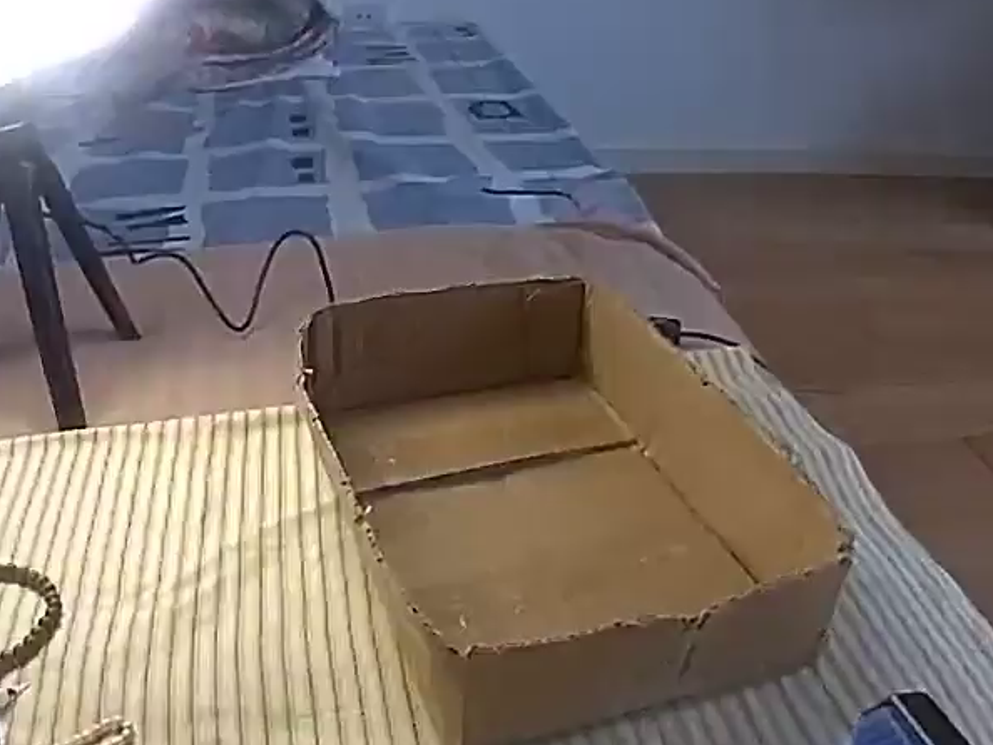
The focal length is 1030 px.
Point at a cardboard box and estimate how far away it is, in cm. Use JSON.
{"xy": [587, 540], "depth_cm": 46.1}
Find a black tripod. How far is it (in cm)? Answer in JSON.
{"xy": [20, 179], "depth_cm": 54.5}
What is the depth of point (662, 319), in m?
0.683
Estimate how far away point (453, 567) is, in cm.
44.7
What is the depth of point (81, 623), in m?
0.420
